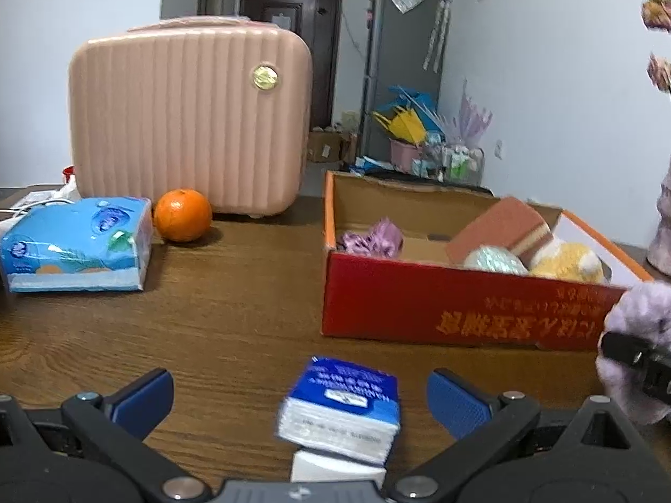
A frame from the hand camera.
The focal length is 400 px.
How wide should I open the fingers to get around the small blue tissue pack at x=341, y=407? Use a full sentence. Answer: Width-wise, the small blue tissue pack at x=341, y=407 comes in at 5.2 cm.
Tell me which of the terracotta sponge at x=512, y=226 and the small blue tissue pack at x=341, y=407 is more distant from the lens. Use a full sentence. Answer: Of the terracotta sponge at x=512, y=226 and the small blue tissue pack at x=341, y=407, the one farther from the camera is the terracotta sponge.
